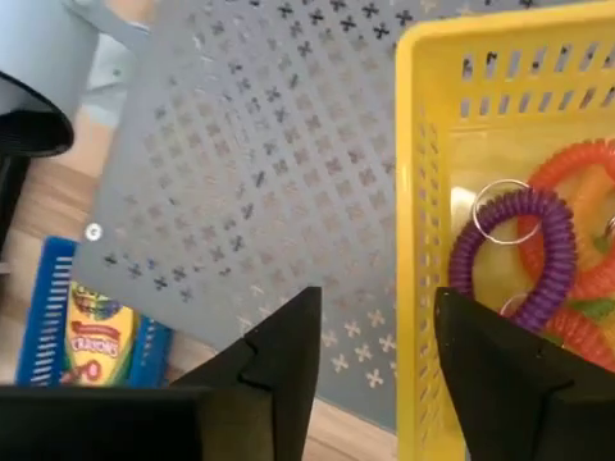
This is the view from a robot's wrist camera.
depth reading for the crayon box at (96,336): 36 cm
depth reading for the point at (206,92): 21 cm
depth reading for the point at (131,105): 22 cm
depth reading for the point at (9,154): 33 cm
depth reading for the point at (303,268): 19 cm
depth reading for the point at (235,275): 20 cm
